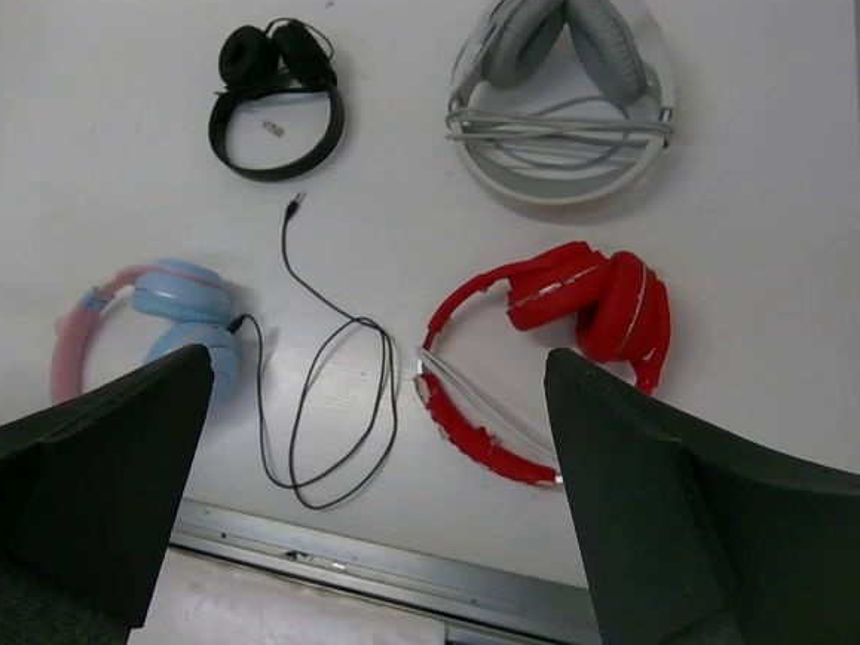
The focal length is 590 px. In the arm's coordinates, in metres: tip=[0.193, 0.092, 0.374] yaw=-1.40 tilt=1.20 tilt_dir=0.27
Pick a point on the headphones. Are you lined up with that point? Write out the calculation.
Headphones: at (541, 155)
Going straight down, the gripper lands at: (497, 438)
Offset right in the picture ≈ 0.051 m
Offset up in the picture ≈ 0.256 m
Picture right, in the arm's axes = (cos(yaw), sin(yaw)) = (cos(-1.40), sin(-1.40)) = (0.170, -0.985)
Picture up, in the arm's axes = (-sin(yaw), cos(yaw)) = (0.985, 0.170)
Move = offset right * picture right + offset up * picture up = 0.051 * (0.170, -0.985) + 0.256 * (0.985, 0.170) = (0.261, -0.007) m
Target = tip + move = (0.193, 0.092) + (0.261, -0.007) = (0.454, 0.085) m
Length of the move = sqrt(0.261^2 + (-0.007)^2) = 0.261 m
Lined up (within 0.02 m)? 0.261 >= 0.02, so no
